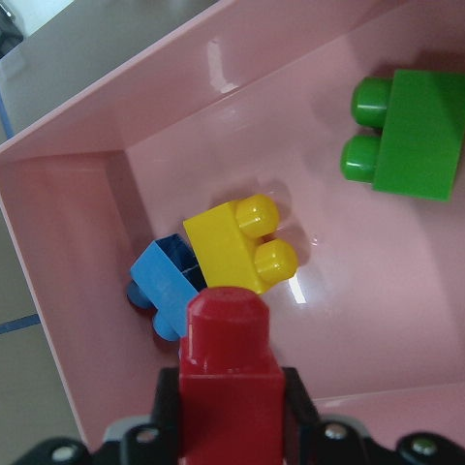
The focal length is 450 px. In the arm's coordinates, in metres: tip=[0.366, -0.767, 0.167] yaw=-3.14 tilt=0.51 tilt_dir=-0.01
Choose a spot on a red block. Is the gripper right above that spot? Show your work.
Red block: pixel (232, 382)
Where the gripper would land: (227, 394)
Gap right in the picture ≈ 0.012 m
Gap up in the picture ≈ 0.016 m
Picture right, in the arm's axes = (cos(yaw), sin(yaw)) = (cos(-3.14), sin(-3.14)) = (-1.000, -0.002)
Picture up, in the arm's axes = (-sin(yaw), cos(yaw)) = (0.002, -1.000)
Move = gap right · picture right + gap up · picture up = 0.012 · (-1.000, -0.002) + 0.016 · (0.002, -1.000) = (-0.012, -0.016) m
New position = tip + move = (0.366, -0.767) + (-0.012, -0.016) = (0.354, -0.783) m
Distance to move = √((-0.012)² + (-0.016)²) = 0.02000 m
Lined up (within 0.02 m)? 0.02000 ≥ 0.02, so no
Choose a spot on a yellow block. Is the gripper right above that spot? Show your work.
Yellow block: pixel (226, 234)
Where the gripper would land: (227, 394)
Gap right in the picture ≈ -0.059 m
Gap up in the picture ≈ 0.042 m
Picture right, in the arm's axes = (cos(yaw), sin(yaw)) = (cos(-3.14), sin(-3.14)) = (-1.000, -0.002)
Picture up, in the arm's axes = (-sin(yaw), cos(yaw)) = (0.002, -1.000)
Move = gap right · picture right + gap up · picture up = -0.059 · (-1.000, -0.002) + 0.042 · (0.002, -1.000) = (0.059, -0.042) m
New position = tip + move = (0.366, -0.767) + (0.059, -0.042) = (0.425, -0.809) m
Distance to move = √(0.059² + (-0.042)²) = 0.072 m
Lined up (within 0.02 m)? 0.072 ≥ 0.02, so no
